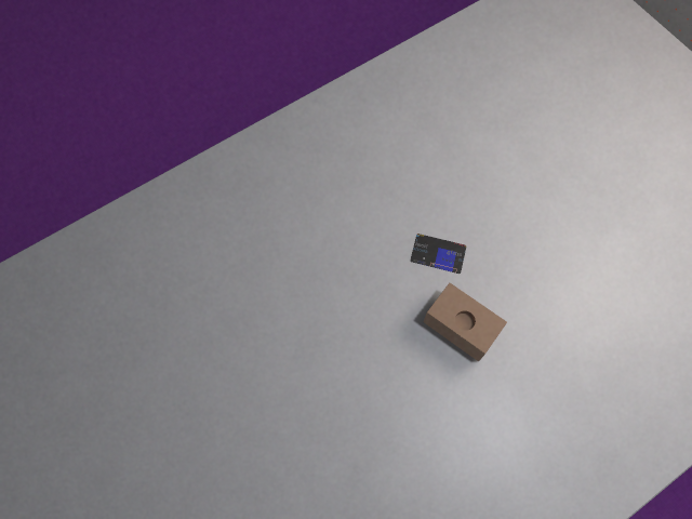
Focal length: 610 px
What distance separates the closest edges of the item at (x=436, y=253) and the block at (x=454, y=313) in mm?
39
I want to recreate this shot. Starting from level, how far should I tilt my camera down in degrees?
67
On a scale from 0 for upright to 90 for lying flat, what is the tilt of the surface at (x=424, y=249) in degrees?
90
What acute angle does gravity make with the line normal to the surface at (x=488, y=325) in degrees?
0
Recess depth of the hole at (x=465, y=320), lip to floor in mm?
13
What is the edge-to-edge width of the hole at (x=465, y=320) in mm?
31
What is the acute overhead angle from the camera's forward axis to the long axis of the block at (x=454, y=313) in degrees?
51
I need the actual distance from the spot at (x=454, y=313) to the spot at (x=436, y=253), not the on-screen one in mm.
131
